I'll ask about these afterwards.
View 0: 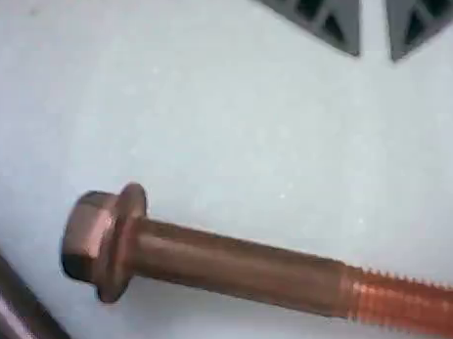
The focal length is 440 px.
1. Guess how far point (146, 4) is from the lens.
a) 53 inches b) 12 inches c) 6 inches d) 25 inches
c
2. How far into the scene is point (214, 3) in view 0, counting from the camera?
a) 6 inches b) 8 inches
a
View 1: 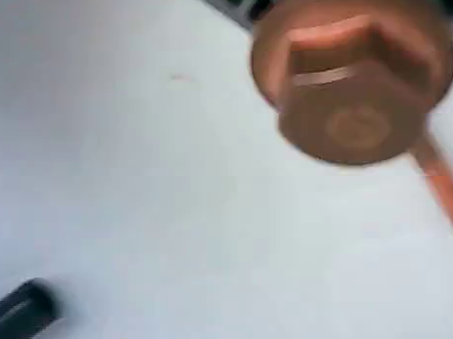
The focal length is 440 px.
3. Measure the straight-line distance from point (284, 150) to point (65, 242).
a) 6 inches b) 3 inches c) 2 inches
a
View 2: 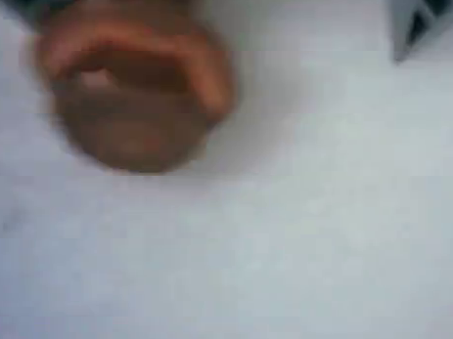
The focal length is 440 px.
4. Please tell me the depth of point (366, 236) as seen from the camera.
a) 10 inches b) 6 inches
b
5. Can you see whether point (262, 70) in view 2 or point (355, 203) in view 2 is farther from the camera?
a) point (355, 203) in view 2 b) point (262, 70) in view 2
a
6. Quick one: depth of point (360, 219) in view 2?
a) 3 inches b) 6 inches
b
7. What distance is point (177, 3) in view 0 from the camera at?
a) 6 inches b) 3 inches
a
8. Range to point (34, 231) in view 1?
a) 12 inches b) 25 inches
a
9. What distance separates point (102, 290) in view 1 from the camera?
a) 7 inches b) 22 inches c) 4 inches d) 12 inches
d
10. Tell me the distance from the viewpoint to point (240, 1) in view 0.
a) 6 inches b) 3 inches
a
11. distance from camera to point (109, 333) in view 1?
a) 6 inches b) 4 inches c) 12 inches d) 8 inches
c
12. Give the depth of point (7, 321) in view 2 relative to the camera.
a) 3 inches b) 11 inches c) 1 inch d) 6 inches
d
